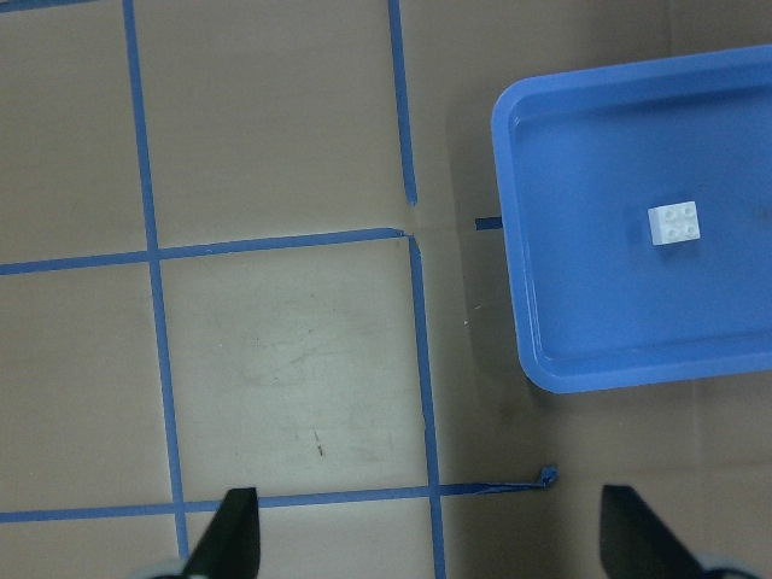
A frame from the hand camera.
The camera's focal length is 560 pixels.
To point right at the white block, I need to shift 229 mm to the right and 81 mm up.
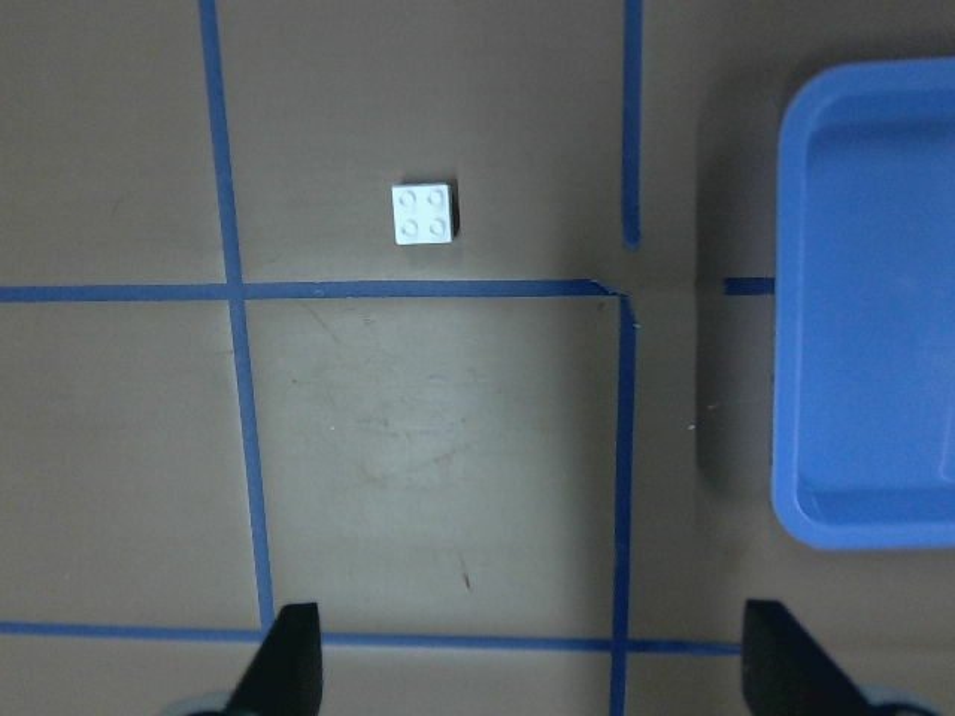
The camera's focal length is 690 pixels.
To point right at the white block, I need to shift 46 mm to the left and 121 mm up.
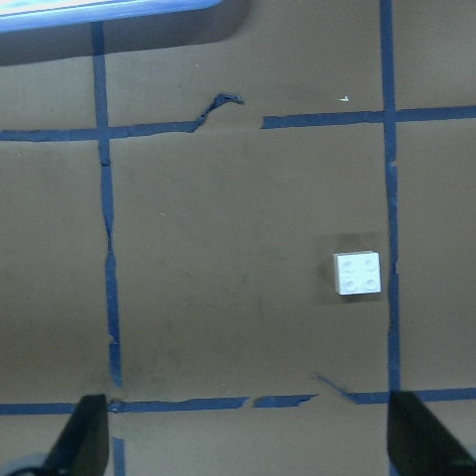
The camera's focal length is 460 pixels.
To point right at the white block, I need to shift 105 mm to the right and 8 mm up.
